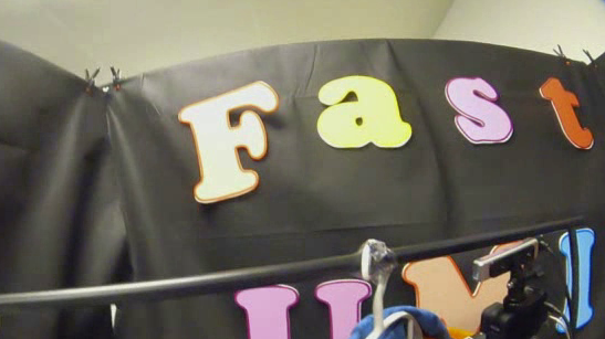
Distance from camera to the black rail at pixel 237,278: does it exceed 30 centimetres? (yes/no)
No.
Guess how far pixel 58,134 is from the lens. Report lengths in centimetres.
67.2 centimetres.
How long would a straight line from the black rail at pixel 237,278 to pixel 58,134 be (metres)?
0.690 metres.
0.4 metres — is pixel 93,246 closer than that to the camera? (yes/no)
No.
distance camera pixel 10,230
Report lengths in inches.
18.0 inches.
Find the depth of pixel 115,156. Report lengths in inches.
32.9 inches.
